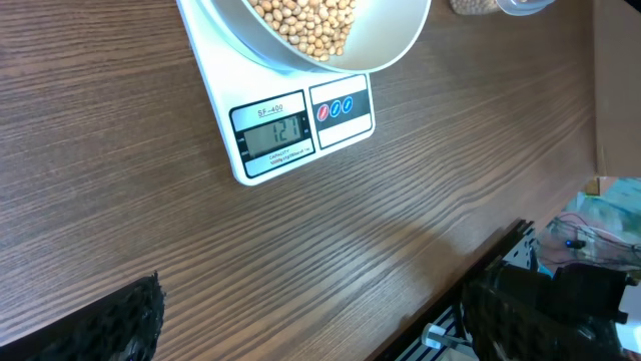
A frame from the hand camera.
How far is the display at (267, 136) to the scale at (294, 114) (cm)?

3.0

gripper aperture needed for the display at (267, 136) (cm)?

2.1

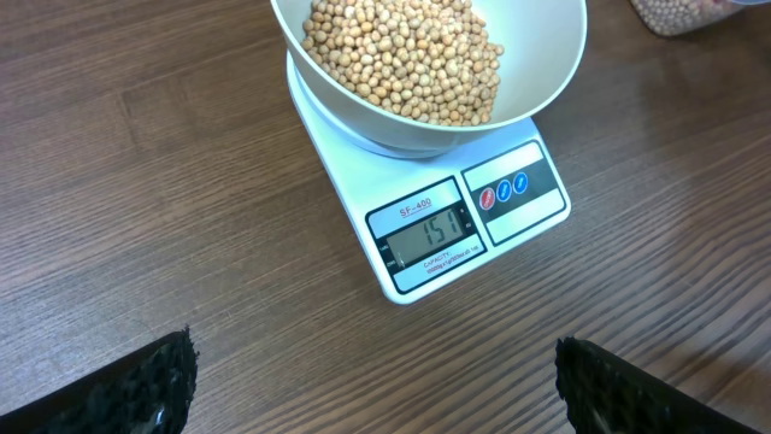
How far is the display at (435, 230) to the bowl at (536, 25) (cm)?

14.0

